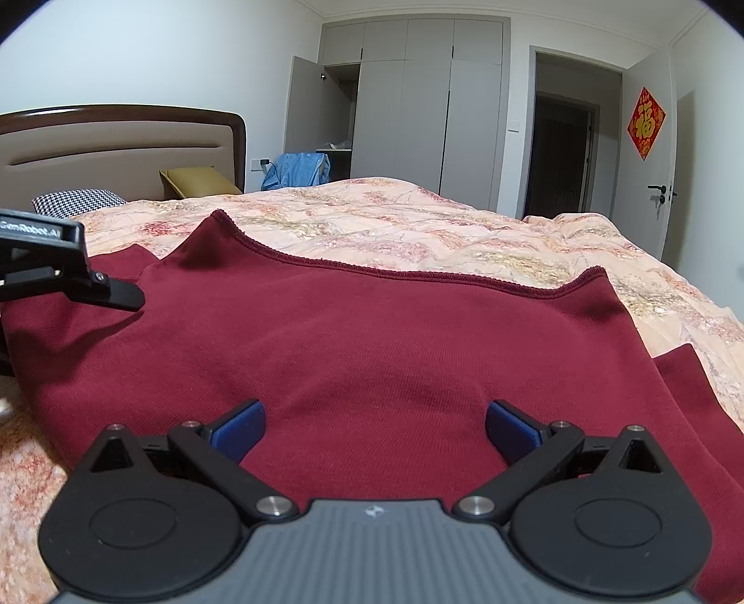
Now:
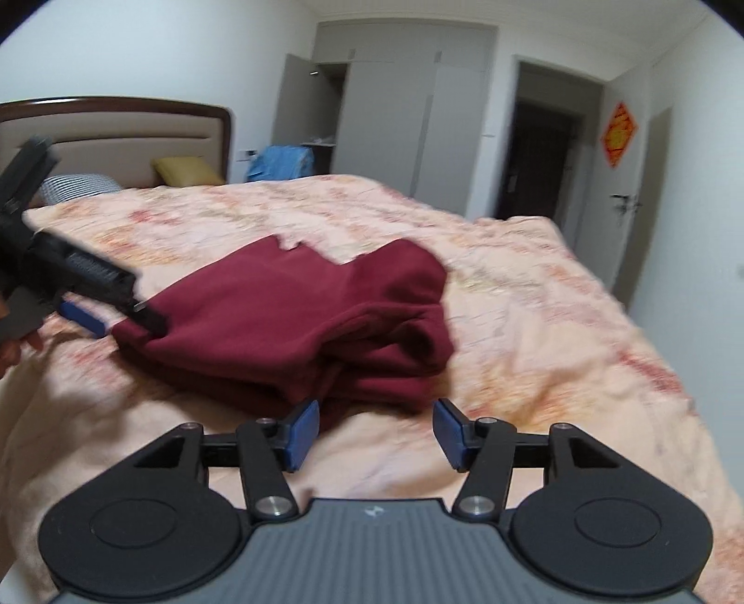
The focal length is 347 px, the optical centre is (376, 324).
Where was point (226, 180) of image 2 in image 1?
[242, 190]
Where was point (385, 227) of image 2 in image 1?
[463, 231]
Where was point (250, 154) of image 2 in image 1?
[264, 163]
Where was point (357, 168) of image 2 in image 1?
[377, 172]
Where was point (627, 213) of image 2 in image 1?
[664, 204]
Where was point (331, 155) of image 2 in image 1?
[350, 160]
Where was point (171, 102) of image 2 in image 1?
[176, 109]
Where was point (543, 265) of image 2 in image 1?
[652, 270]
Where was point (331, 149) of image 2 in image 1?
[349, 154]
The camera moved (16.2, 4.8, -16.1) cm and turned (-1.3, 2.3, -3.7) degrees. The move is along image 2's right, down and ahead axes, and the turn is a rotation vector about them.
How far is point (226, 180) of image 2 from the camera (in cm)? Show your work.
In image 1: (242, 190)
Lens distortion: too large to triangulate
Depth ≈ 216.6 cm
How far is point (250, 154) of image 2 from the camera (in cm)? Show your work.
In image 1: (264, 163)
Lens distortion: too large to triangulate
Depth ≈ 258.2 cm
